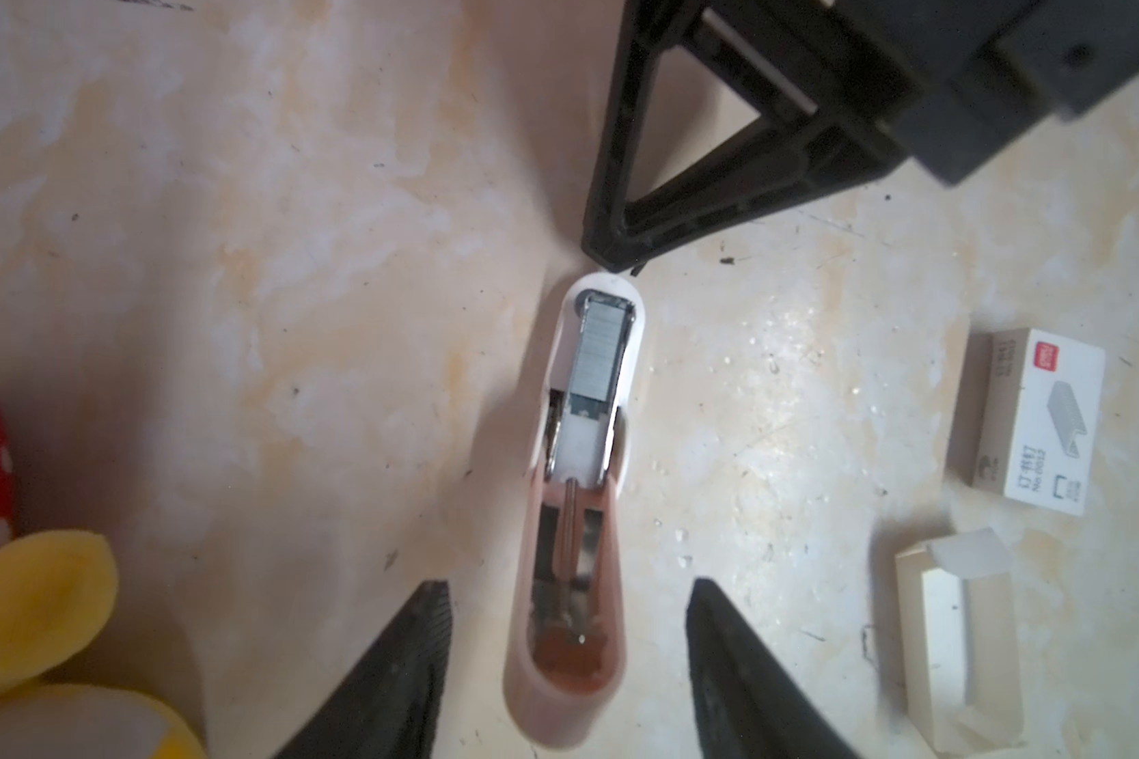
What's the span of the white staple box located at [1030, 419] along its longest direction?
About 5.4 cm
From the camera, how far is the open cardboard tray located at [959, 643]?
About 16.5 cm
